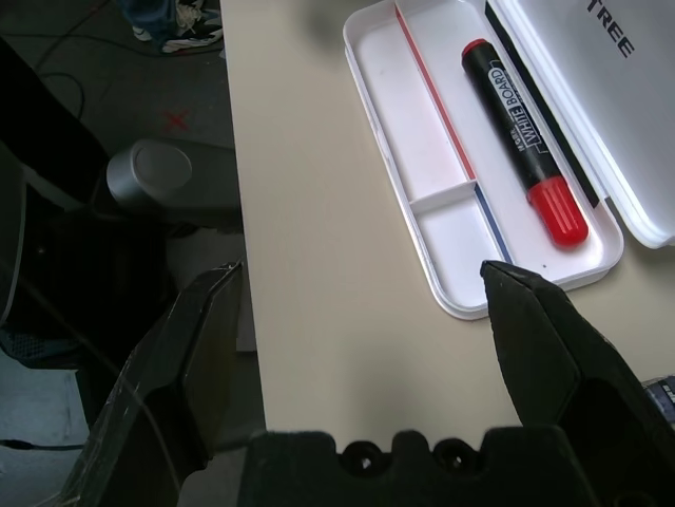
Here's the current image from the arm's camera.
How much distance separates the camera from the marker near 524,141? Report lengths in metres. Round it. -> 0.21 m.
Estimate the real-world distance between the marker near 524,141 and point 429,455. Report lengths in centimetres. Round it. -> roughly 19 cm
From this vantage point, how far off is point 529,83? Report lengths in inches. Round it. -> Roughly 9 in.
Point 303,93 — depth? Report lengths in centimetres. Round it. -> Estimated at 27 cm.
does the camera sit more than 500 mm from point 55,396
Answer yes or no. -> Yes
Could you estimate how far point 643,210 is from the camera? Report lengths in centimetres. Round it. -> About 17 cm.
